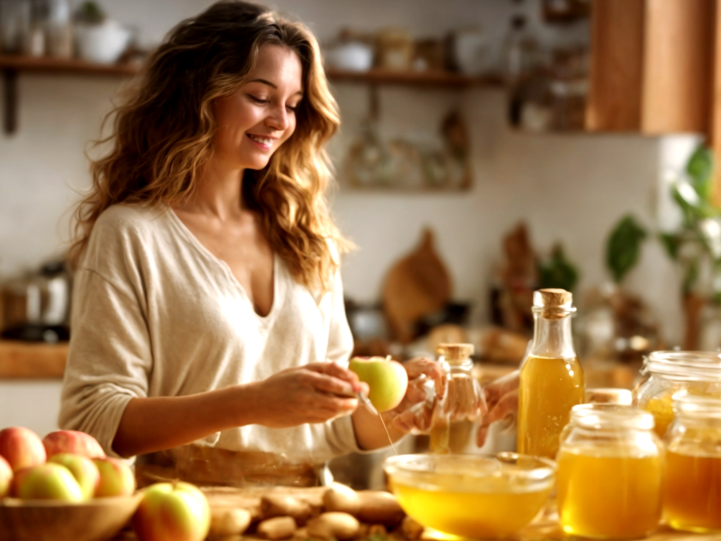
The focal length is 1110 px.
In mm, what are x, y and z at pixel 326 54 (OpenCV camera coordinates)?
(-125, -795, 4101)

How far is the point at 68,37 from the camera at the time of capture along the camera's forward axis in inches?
154

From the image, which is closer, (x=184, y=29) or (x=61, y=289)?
(x=184, y=29)

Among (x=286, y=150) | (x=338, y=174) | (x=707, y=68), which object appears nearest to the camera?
(x=286, y=150)

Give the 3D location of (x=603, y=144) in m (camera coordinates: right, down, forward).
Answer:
(0.89, -0.46, 4.04)

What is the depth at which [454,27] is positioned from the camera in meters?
4.38

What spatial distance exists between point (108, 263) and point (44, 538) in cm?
65

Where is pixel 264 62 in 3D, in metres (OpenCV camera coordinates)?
(-0.16, -0.35, 1.87)

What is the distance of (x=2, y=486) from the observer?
49.5 inches

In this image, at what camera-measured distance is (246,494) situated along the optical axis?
4.90 ft

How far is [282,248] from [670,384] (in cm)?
78

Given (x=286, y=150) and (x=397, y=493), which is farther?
(x=286, y=150)

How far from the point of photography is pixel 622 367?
3.44 m

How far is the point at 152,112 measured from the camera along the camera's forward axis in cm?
193

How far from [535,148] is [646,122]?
0.81 metres

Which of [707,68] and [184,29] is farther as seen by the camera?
[707,68]

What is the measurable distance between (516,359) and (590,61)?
1.00 metres

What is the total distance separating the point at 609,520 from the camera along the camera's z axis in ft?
4.39

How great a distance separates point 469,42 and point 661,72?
0.86 meters

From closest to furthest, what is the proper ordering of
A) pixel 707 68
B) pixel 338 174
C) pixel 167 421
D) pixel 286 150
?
pixel 167 421
pixel 286 150
pixel 707 68
pixel 338 174

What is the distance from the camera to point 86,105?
4.20 metres

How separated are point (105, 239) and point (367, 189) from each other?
8.60 feet

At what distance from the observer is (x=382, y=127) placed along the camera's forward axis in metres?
4.38
